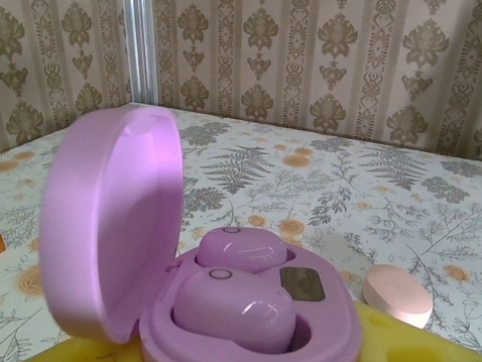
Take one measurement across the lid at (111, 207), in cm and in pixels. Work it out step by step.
Actual size ≈ 3.6 cm
Edge pixels: (101, 338), (120, 107)
Apparent size = √((120 − 101)² + (338 − 107)²) = 232 px
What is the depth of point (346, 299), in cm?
7.4
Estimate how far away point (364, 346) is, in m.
0.067
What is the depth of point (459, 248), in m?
0.401
